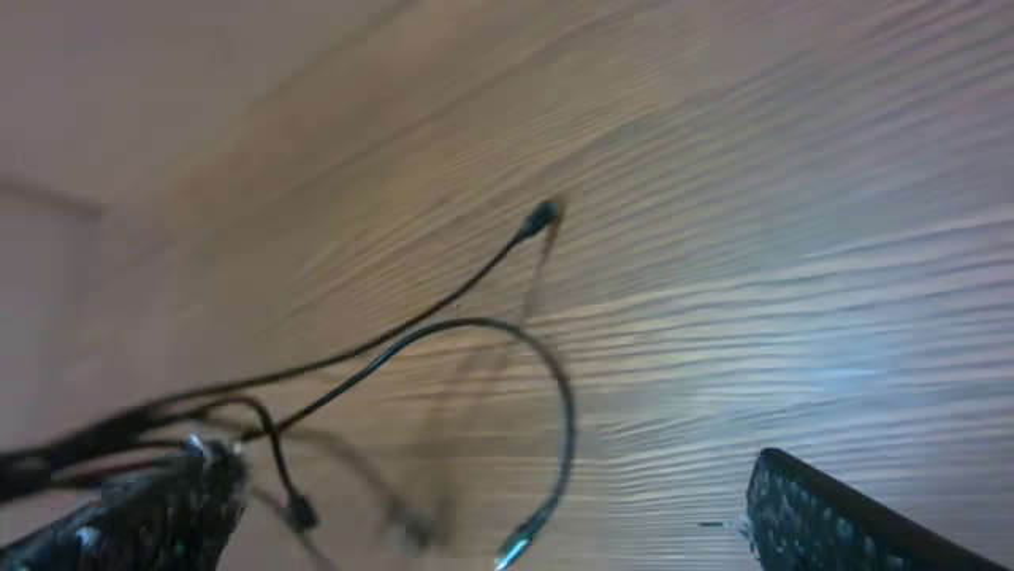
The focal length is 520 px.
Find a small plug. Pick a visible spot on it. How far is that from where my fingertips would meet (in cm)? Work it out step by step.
Where the fingertips would meet: at (501, 472), depth ≈ 9.5 cm
Small plug: at (544, 214), depth ≈ 36.4 cm
Ahead = object depth - fingertip depth = 36.4 - 9.5 = 26.9 cm
Right of the fingertips ≈ 2.9 cm
Down from the fingertips ≈ -8.3 cm
Distance = sqrt(ahead^2 + right^2 + down^2) = sqrt(26.9^2 + 2.9^2 + (-8.3)^2) = 28.3 cm
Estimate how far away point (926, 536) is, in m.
0.064
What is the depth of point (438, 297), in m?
0.401
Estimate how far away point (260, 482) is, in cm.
46.4
